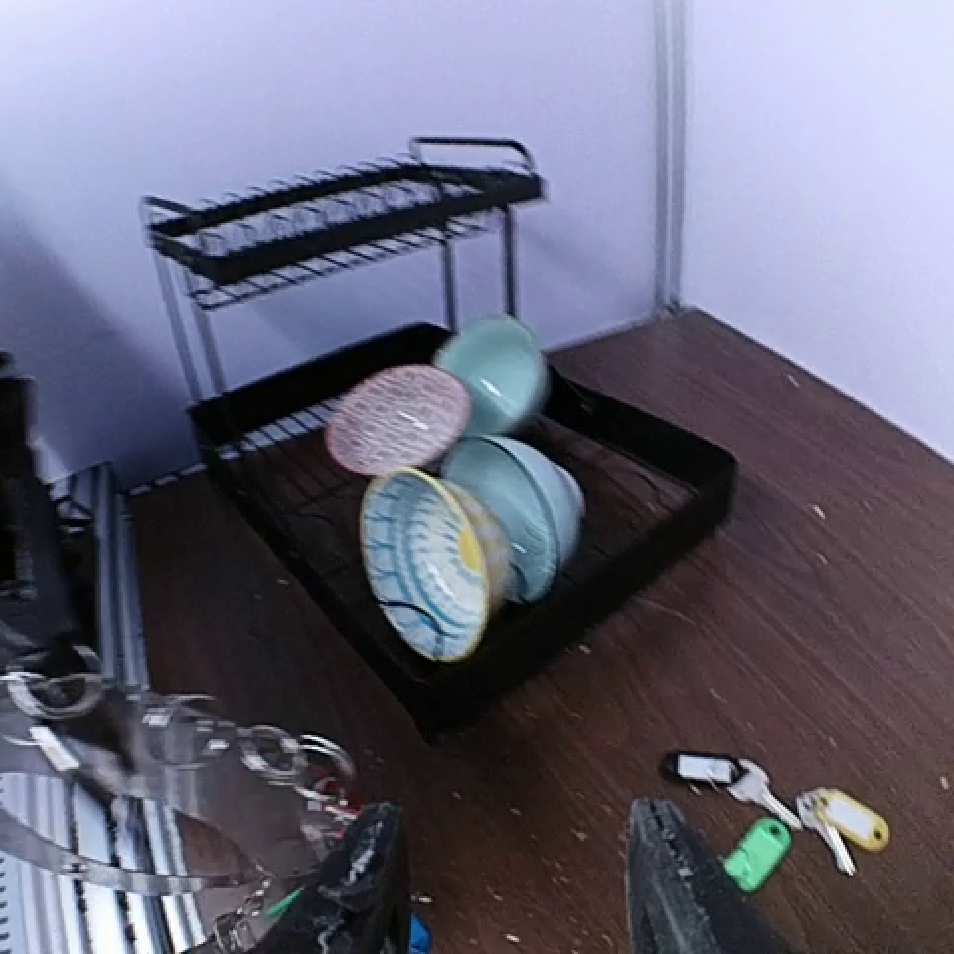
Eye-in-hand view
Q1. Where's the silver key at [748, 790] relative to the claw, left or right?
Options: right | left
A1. right

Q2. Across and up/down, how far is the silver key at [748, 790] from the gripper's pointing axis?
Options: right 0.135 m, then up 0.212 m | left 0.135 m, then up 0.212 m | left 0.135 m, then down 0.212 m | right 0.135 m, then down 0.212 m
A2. right 0.135 m, then down 0.212 m

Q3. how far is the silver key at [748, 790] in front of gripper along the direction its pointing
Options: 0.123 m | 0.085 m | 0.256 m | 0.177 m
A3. 0.177 m

